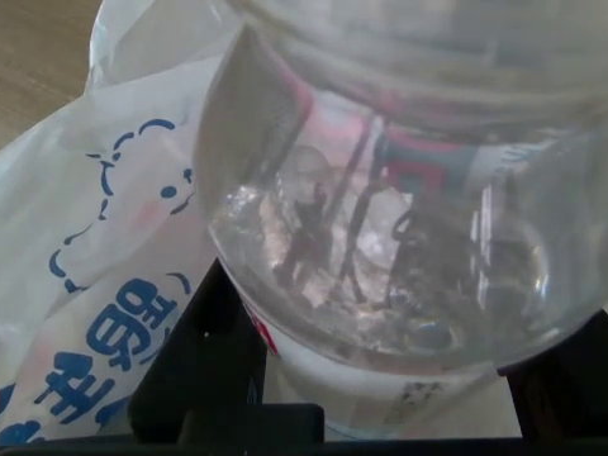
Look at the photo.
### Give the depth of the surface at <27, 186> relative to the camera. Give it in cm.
13.6 cm.

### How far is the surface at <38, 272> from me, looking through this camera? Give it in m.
About 0.140 m.

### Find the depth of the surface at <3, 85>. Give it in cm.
Estimated at 25.1 cm.

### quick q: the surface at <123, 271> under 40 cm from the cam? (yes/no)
Yes

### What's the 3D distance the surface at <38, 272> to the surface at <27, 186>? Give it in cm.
roughly 2.8 cm

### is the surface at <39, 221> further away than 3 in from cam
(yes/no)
Yes

